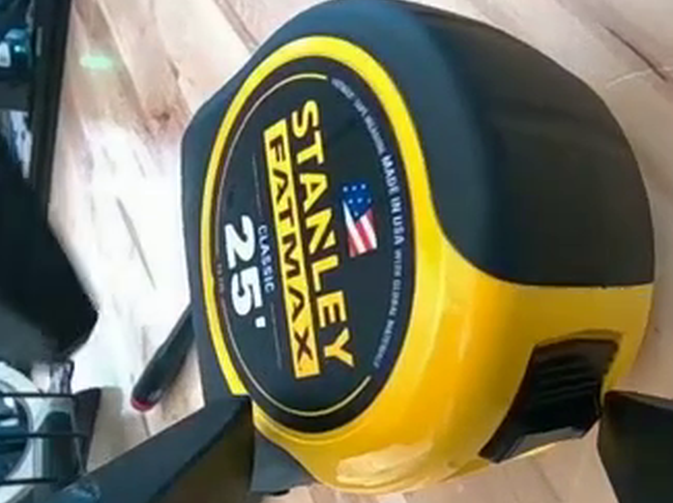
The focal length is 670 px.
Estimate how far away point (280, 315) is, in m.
0.11
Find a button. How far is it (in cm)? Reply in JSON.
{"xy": [556, 390], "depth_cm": 9.4}
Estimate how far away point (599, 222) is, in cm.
9.2
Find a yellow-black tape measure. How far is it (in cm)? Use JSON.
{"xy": [394, 241], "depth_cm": 8.8}
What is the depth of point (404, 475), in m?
0.09
